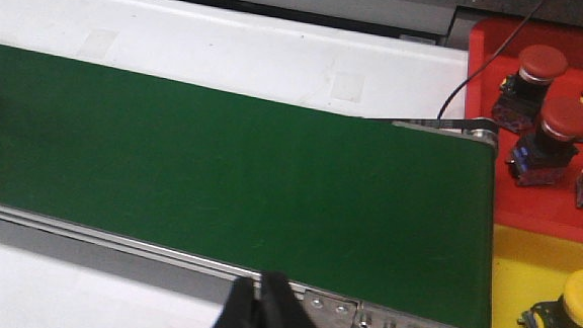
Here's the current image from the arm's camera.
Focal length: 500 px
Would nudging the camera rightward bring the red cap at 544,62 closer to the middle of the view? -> Yes.
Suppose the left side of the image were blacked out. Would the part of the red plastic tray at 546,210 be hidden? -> No.
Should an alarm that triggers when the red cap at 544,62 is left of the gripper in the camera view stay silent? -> Yes.
